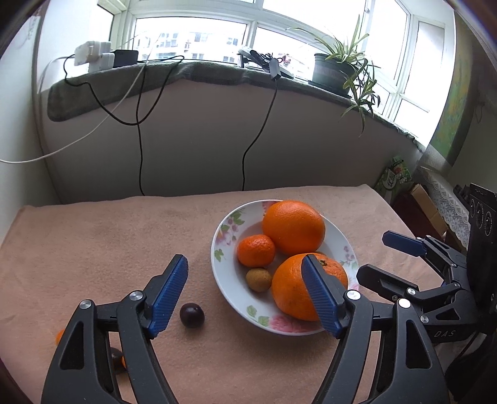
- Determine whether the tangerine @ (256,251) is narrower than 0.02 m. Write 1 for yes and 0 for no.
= 0
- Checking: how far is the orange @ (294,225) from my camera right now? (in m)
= 0.199
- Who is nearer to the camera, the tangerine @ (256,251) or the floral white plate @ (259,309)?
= floral white plate
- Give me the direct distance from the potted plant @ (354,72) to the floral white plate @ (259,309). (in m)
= 0.527
